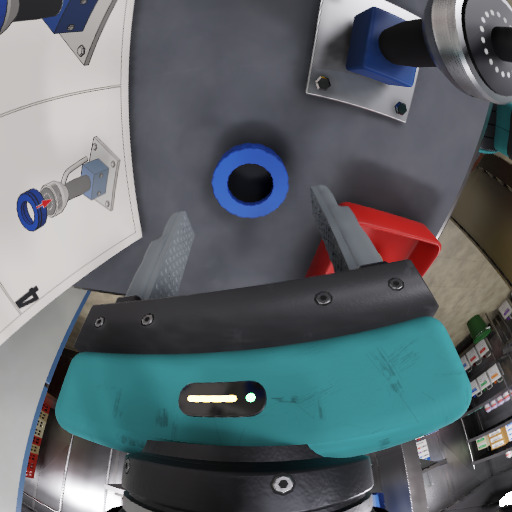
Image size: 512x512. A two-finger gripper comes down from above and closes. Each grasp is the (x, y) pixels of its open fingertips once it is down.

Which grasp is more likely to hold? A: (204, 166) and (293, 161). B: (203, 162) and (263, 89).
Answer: A

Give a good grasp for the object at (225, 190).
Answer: [[200, 178], [299, 179]]

